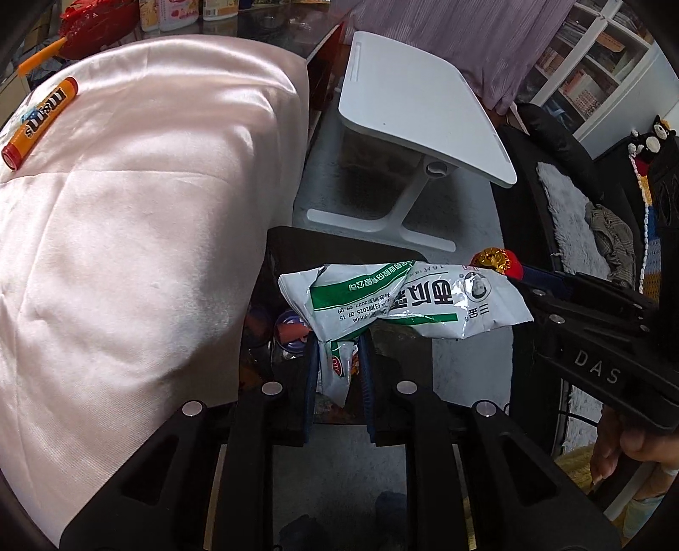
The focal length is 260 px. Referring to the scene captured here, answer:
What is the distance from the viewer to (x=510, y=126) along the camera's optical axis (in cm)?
68.9

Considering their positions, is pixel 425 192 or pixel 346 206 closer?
pixel 346 206

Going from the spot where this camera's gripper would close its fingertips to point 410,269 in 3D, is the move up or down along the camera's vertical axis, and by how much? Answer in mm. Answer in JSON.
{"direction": "up", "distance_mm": 37}

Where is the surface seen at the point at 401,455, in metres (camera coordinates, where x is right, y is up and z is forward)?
(0.121, -0.361, 0.414)

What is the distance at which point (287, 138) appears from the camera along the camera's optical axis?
5.97 inches

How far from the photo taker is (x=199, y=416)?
6.2 cm

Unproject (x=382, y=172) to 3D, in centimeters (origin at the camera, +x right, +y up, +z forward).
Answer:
(10.3, 24.7, 60.1)

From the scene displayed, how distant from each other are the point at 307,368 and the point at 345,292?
0.129 feet

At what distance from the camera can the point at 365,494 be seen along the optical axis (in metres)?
0.368

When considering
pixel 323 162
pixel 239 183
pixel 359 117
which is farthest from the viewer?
pixel 323 162

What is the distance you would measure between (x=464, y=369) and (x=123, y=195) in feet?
2.028

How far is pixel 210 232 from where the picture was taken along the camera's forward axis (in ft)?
0.302

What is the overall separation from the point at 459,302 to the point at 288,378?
0.251 ft

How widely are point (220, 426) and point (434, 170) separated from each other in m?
0.423

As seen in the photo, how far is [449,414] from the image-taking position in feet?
0.230

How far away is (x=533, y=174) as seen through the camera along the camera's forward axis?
573mm

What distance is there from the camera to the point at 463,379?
499mm

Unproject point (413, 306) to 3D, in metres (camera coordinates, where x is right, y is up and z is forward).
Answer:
(0.032, -0.015, 0.110)

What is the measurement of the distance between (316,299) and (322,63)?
0.622 m

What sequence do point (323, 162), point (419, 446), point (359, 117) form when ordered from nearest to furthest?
1. point (419, 446)
2. point (359, 117)
3. point (323, 162)

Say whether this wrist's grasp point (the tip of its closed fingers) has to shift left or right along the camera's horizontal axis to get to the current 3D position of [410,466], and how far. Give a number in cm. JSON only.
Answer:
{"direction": "right", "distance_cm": 1.8}

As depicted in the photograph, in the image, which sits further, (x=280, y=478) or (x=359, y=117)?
(x=280, y=478)

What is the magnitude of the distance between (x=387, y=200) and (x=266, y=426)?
609 mm

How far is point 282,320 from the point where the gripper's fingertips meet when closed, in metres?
0.319

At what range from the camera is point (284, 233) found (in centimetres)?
27.2

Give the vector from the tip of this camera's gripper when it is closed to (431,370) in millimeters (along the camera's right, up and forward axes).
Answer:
(97, -69, 121)

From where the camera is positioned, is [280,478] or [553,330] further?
[280,478]
